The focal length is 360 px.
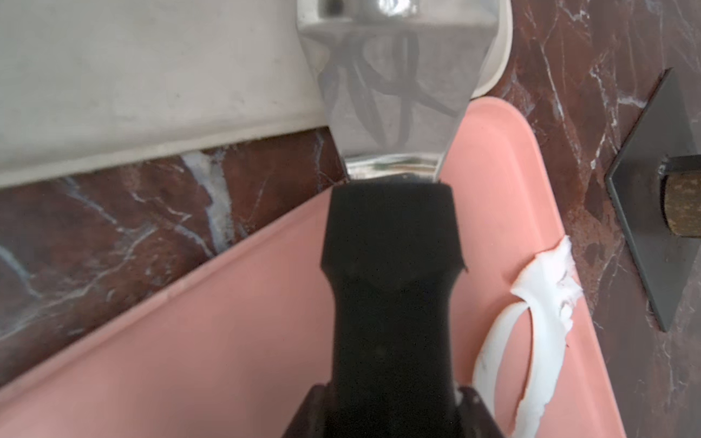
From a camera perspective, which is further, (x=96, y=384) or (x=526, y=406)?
(x=526, y=406)

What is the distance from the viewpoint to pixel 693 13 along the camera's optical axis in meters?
0.289

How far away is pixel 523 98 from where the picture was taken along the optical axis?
0.589 feet

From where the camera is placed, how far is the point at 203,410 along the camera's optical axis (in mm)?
112

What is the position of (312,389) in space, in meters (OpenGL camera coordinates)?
(-0.009, -0.039, -0.094)

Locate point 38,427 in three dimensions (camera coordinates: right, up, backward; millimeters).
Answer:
(-71, -44, -96)

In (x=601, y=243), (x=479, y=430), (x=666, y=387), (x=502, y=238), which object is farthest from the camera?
(x=666, y=387)

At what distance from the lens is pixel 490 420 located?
0.259 ft

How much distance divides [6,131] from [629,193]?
303 mm

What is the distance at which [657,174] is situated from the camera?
250mm

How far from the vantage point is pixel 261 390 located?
0.119 metres

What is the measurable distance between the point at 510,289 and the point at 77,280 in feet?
0.531

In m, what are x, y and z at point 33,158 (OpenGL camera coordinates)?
(-0.071, 0.013, -0.091)

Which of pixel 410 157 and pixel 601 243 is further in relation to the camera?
pixel 601 243

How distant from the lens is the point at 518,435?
174 mm

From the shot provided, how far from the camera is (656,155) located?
24.8cm

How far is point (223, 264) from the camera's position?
0.110 m

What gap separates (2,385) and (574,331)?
0.232m

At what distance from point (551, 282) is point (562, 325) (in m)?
0.025

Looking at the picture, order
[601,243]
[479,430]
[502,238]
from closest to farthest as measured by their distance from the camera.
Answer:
1. [479,430]
2. [502,238]
3. [601,243]

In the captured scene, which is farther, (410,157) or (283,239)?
(283,239)

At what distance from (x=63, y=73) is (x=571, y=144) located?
22.8cm

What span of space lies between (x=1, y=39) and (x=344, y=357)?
0.100 m
